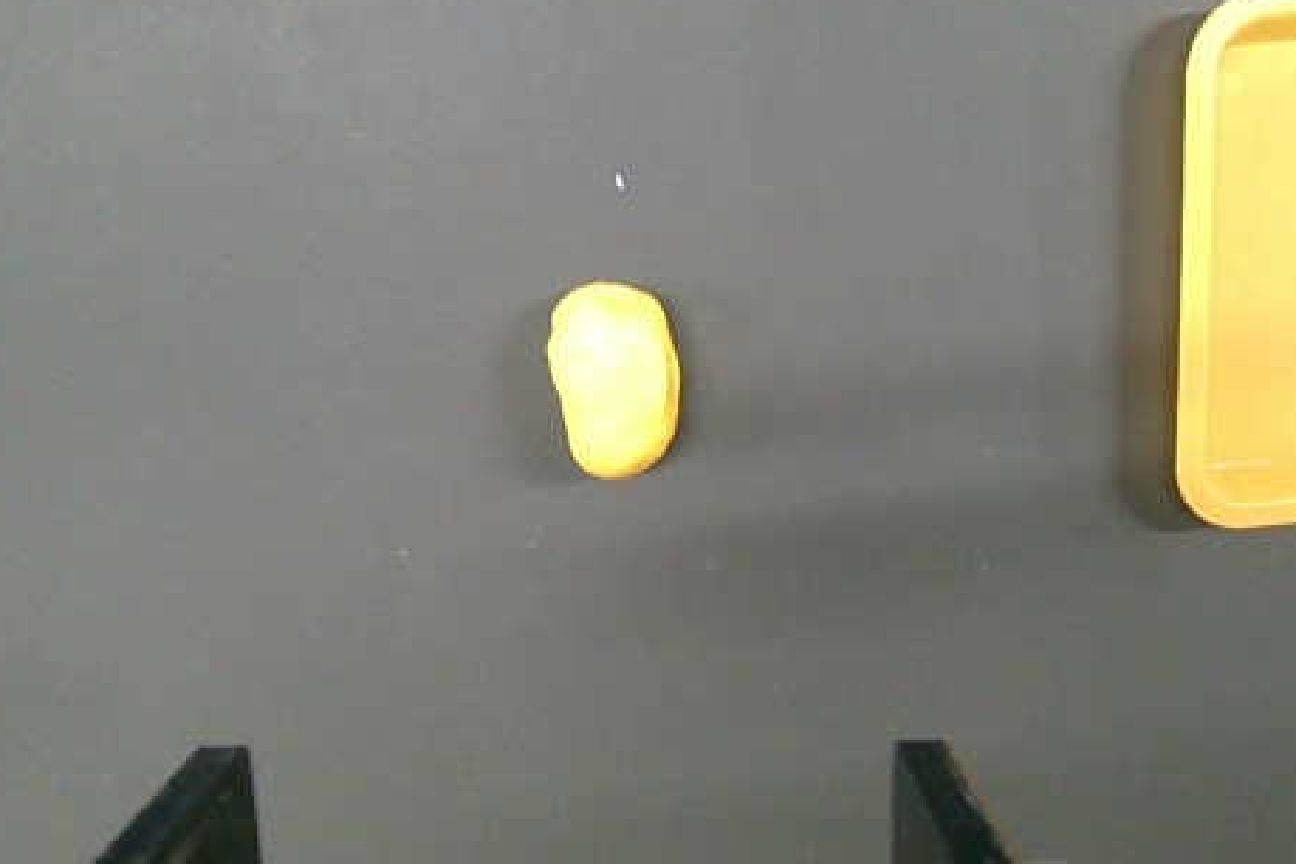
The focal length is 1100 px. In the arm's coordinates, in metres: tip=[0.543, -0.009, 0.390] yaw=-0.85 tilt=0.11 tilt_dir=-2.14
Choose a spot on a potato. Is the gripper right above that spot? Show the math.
Potato: at (616, 379)
Where the gripper would land: (600, 389)
Offset right in the image ≈ 0.008 m
Offset up in the image ≈ 0.004 m
Image right, in the arm's axes = (cos(yaw), sin(yaw)) = (cos(-0.85), sin(-0.85)) = (0.660, -0.751)
Image up, in the arm's axes = (-sin(yaw), cos(yaw)) = (0.751, 0.660)
Move = offset right · image right + offset up · image up = 0.008 · (0.660, -0.751) + 0.004 · (0.751, 0.660) = (0.008, -0.003) m
New position = tip + move = (0.543, -0.009) + (0.008, -0.003) = (0.551, -0.012) m
Distance to move = √(0.008² + (-0.003)²) = 0.009 m
Lined up (within 0.02 m)? 0.009 < 0.02, so yes
